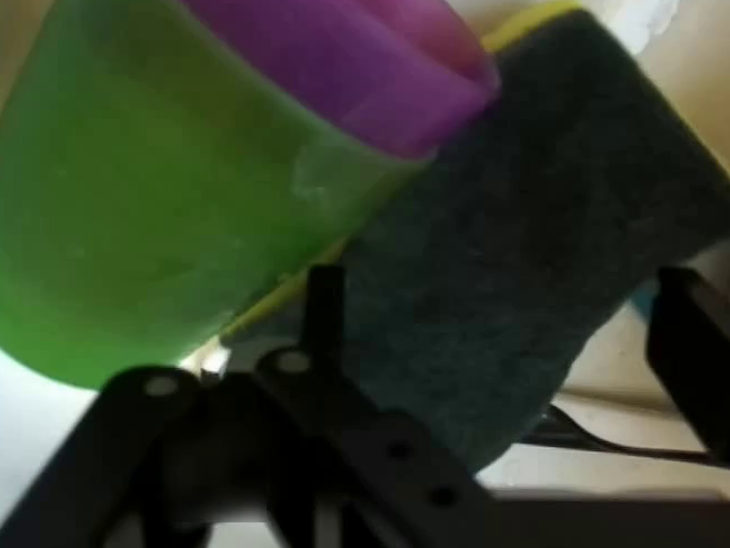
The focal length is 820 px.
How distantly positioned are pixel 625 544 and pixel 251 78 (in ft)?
0.264

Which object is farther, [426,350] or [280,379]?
[426,350]

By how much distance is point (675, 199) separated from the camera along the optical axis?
166mm

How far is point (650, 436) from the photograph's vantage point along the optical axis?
9.49 inches

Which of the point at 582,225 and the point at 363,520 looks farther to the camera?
the point at 582,225

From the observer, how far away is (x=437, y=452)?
96 mm

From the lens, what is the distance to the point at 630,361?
0.233m

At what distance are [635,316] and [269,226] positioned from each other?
4.99 inches

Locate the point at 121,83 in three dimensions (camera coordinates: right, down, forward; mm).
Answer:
(-39, -30, 127)

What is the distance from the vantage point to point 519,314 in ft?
0.573

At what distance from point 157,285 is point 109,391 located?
35 mm

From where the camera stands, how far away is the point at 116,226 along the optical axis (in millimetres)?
139

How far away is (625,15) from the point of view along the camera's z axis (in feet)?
0.628

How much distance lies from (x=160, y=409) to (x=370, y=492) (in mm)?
35

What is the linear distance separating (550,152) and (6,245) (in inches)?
4.21

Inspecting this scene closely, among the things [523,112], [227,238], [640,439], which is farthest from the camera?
[640,439]

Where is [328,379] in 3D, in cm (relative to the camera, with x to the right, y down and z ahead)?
(-0.5, 1.5, 12.0)

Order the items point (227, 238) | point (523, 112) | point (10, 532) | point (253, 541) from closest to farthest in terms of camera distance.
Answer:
1. point (10, 532)
2. point (227, 238)
3. point (523, 112)
4. point (253, 541)

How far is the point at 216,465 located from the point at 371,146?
5.5 centimetres

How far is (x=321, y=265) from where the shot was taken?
163 mm

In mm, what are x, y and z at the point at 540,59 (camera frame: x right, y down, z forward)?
(34, -42, 159)

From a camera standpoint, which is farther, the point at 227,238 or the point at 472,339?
the point at 472,339

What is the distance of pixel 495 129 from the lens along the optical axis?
6.40 inches
